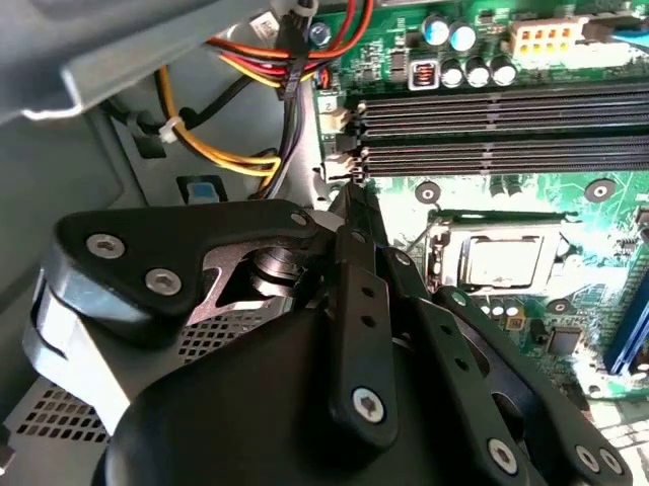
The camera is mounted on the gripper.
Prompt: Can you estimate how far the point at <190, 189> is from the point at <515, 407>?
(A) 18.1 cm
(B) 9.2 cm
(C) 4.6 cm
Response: (A)

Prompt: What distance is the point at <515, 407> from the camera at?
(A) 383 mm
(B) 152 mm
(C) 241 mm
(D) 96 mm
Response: (D)

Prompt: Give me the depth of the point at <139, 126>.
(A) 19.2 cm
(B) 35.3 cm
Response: (A)

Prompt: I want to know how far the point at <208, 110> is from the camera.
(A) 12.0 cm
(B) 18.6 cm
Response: (B)

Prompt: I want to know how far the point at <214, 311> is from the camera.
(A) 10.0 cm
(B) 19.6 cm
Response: (A)

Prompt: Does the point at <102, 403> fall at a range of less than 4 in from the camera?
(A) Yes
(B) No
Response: (A)

